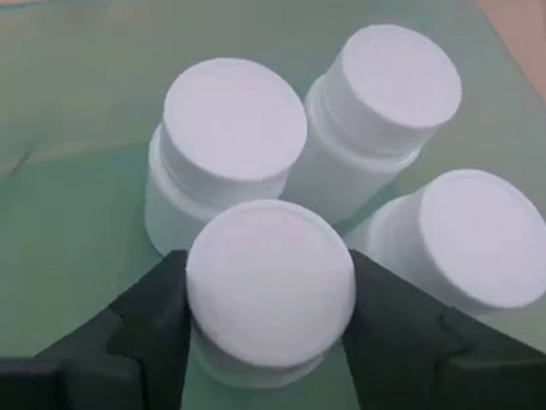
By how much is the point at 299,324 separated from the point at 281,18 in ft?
0.588

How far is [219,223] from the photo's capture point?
9.7 centimetres

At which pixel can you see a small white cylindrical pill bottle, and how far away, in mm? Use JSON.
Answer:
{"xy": [269, 290], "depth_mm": 92}

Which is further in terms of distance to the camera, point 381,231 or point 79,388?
point 381,231

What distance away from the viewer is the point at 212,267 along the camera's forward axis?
0.092m

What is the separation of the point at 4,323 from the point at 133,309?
0.294ft

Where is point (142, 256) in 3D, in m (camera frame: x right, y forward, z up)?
(-0.047, 0.157, -0.019)

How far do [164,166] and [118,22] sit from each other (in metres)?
0.119

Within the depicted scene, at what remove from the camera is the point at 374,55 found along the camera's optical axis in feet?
0.420

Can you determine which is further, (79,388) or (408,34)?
(408,34)

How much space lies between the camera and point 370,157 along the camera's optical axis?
0.138m

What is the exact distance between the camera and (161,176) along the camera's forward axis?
117 mm

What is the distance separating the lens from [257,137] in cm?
10.7

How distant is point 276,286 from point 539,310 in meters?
0.154

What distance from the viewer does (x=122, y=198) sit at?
16.4 cm

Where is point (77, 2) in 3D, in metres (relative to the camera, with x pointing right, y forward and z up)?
(-0.090, 0.196, 0.094)

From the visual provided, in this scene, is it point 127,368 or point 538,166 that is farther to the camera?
point 538,166

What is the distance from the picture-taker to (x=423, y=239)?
0.364ft
